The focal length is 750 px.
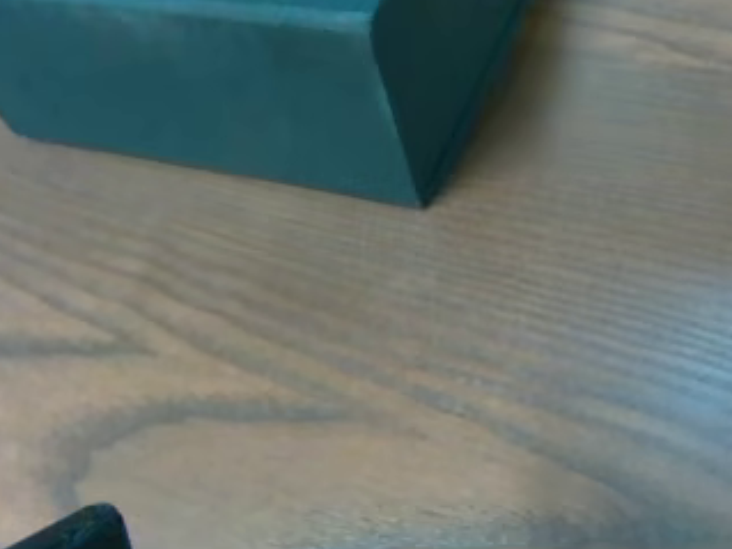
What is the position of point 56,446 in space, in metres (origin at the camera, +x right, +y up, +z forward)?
(-0.098, -0.056, 0.257)

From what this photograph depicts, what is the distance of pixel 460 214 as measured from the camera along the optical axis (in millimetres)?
267

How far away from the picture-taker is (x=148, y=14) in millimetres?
250

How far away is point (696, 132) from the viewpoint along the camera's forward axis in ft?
0.854

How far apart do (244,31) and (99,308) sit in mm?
117

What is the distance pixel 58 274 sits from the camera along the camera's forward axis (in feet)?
0.999

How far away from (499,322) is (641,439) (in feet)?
0.193

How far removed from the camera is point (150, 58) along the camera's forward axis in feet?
0.882

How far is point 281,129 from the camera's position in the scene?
270mm

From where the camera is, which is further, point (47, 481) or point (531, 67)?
point (531, 67)

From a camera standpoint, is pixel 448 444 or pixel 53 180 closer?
pixel 448 444

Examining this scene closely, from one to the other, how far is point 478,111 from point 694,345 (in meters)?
0.132

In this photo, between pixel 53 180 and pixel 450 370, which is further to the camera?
pixel 53 180

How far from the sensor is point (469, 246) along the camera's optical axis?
0.258 m

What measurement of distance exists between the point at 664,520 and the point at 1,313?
246 mm

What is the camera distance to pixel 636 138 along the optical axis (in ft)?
0.871

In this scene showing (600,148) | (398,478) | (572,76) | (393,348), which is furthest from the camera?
(572,76)

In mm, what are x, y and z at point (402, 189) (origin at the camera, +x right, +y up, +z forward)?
(14, 30, 268)

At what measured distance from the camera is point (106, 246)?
30.6 cm

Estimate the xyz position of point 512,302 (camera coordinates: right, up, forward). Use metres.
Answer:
(0.048, -0.009, 0.239)

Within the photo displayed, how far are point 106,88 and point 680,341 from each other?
0.737ft

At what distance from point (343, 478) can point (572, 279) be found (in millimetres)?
96

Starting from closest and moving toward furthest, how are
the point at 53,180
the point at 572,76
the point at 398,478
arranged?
the point at 398,478 → the point at 572,76 → the point at 53,180
